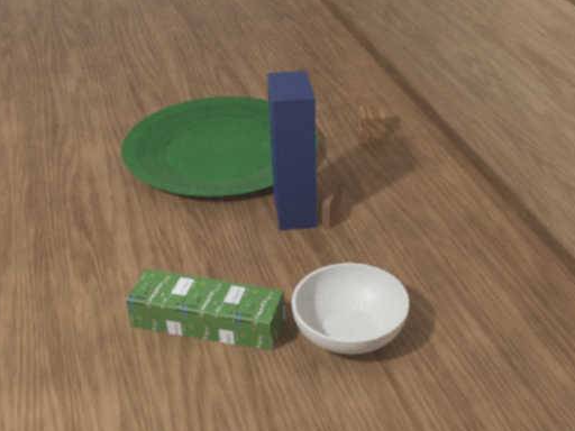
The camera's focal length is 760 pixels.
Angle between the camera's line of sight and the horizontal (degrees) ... 36
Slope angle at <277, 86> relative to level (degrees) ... 0
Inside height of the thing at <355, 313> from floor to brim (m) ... 0.04
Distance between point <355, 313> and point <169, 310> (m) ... 0.19
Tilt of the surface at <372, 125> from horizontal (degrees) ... 90
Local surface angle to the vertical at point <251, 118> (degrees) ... 74
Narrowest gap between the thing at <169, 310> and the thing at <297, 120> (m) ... 0.14
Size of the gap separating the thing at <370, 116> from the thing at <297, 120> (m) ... 0.16
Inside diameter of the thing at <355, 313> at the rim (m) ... 0.11
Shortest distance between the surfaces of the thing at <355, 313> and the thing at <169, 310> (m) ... 0.01
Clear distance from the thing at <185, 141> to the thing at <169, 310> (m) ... 0.17
